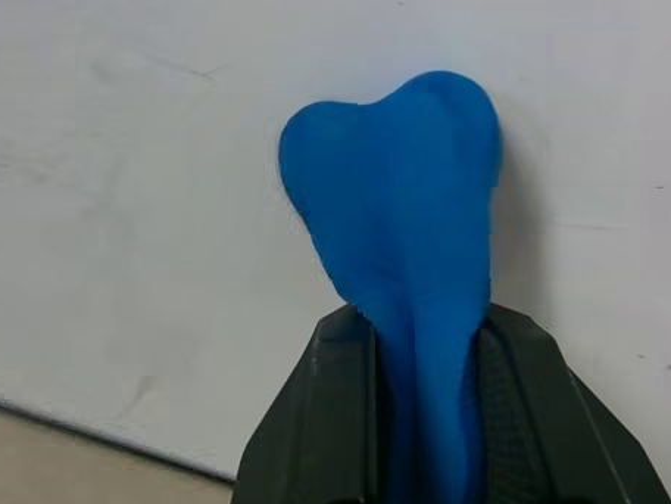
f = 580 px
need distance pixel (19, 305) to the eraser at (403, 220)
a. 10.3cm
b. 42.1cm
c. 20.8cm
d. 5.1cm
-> a. 10.3cm
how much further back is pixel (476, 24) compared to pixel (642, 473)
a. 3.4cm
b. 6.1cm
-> a. 3.4cm
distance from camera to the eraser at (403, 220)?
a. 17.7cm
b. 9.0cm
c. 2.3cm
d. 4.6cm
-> b. 9.0cm
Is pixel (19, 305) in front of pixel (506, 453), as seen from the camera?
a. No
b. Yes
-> a. No
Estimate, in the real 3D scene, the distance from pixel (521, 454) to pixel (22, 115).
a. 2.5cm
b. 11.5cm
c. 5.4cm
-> b. 11.5cm
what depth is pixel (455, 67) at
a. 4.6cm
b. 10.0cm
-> b. 10.0cm
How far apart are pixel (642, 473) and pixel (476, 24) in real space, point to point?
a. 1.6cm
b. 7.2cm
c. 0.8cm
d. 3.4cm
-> b. 7.2cm
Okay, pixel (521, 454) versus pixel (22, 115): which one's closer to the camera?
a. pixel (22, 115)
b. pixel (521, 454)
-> b. pixel (521, 454)
